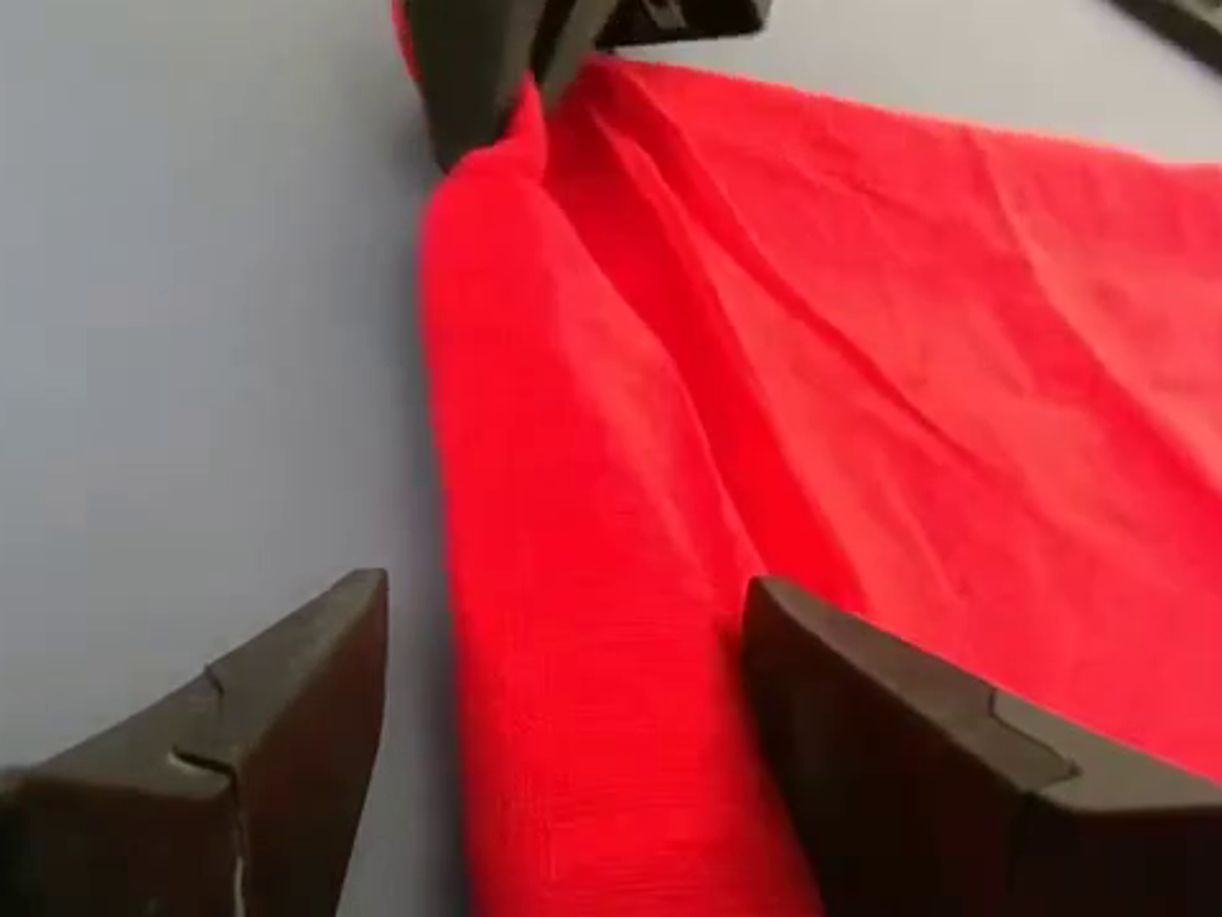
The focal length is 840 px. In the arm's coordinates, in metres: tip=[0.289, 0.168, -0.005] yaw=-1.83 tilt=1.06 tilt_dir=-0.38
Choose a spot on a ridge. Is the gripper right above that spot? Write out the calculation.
Ridge: at (568, 587)
Going straight down, the gripper lands at: (570, 610)
Error right in the image ≈ 0.000 m
Error up in the image ≈ 0.004 m
Image right, in the arm's axes = (cos(yaw), sin(yaw)) = (cos(-1.83), sin(-1.83)) = (-0.256, -0.967)
Image up, in the arm's axes = (-sin(yaw), cos(yaw)) = (0.967, -0.256)
Move = error right × image right + error up × image up = 0.000 × (-0.256, -0.967) + 0.004 × (0.967, -0.256) = (0.004, -0.001) m
Target = tip + move = (0.289, 0.168) + (0.004, -0.001) = (0.293, 0.167) m
Length of the move = √(0.004² + (-0.001)²) = 0.004 m
Lined up (within 0.02 m)? 0.004 < 0.02, so yes
